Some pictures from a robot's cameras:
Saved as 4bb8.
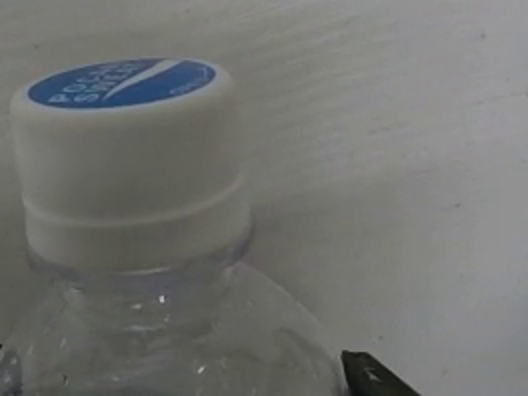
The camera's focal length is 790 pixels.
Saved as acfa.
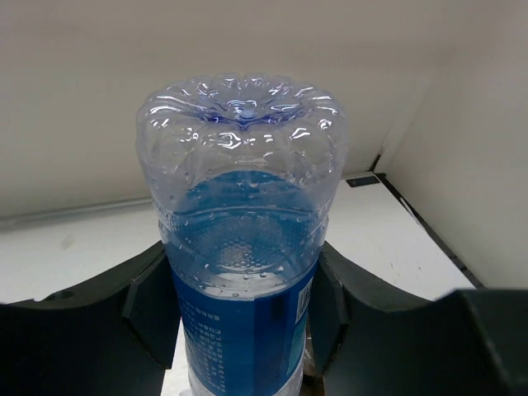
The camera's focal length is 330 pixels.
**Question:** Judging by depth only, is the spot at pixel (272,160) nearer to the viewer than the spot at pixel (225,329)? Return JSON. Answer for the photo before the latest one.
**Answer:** {"result": false}

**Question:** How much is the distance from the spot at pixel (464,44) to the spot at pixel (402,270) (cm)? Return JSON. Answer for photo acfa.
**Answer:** {"result_cm": 54.6}

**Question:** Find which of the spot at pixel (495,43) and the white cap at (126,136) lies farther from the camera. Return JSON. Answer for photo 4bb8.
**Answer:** {"result": "spot at pixel (495,43)"}

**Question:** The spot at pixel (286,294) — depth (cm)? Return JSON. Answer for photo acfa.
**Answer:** {"result_cm": 10.1}

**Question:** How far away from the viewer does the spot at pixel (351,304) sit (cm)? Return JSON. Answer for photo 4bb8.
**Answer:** {"result_cm": 16.4}

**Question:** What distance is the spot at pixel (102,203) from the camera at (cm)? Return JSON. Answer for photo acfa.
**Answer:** {"result_cm": 73.4}

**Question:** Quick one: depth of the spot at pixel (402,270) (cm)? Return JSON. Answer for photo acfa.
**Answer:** {"result_cm": 74.1}

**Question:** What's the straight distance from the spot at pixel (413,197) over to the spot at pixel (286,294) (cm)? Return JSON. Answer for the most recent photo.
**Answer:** {"result_cm": 98.1}

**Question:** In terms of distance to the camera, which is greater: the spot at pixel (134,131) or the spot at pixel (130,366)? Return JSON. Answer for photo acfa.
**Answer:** {"result": "spot at pixel (134,131)"}

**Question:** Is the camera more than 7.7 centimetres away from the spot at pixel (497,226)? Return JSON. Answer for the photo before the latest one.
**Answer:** {"result": true}

